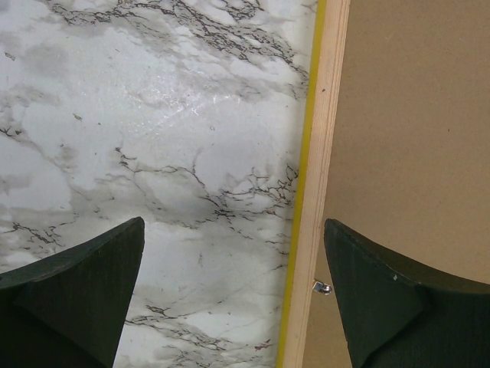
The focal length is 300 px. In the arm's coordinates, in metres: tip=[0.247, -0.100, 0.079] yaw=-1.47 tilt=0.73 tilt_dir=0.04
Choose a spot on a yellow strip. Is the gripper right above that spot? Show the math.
Yellow strip: pixel (295, 241)
Going straight down, the gripper lands at: (232, 200)
Gap right in the picture ≈ 0.044 m
Gap up in the picture ≈ -0.029 m
Picture right, in the arm's axes = (cos(yaw), sin(yaw)) = (cos(-1.47), sin(-1.47)) = (0.101, -0.995)
Picture up, in the arm's axes = (-sin(yaw), cos(yaw)) = (0.995, 0.101)
Move = gap right * picture right + gap up * picture up = 0.044 * (0.101, -0.995) + (-0.029) * (0.995, 0.101) = (-0.024, -0.047) m
New position = tip + move = (0.247, -0.100) + (-0.024, -0.047) = (0.223, -0.147) m
Length of the move = sqrt((-0.024)^2 + (-0.047)^2) = 0.053 m
Lined up (within 0.02 m)? 0.053 >= 0.02, so no
